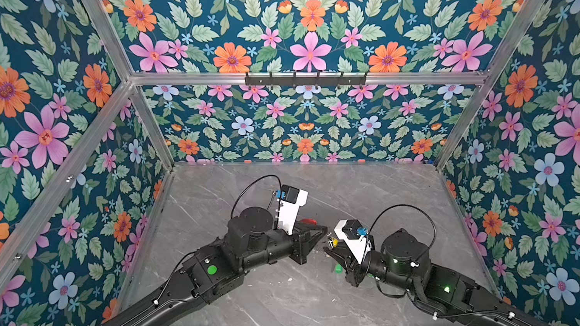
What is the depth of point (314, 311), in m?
0.852
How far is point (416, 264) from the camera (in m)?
0.487
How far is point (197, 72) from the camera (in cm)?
94.2
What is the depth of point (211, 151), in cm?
122.0
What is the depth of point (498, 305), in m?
0.473
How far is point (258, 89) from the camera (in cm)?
100.2
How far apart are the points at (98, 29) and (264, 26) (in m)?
0.474
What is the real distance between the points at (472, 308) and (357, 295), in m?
0.440
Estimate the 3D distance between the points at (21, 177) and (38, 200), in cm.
5.7
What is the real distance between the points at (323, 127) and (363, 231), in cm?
67.0
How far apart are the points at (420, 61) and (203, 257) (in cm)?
89.5
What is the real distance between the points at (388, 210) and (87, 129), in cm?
80.5
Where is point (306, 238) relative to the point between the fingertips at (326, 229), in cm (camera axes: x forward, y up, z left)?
-8.4, -0.5, 4.9
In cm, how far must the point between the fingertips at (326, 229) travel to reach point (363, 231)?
9.7
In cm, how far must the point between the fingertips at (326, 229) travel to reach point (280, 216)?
12.6
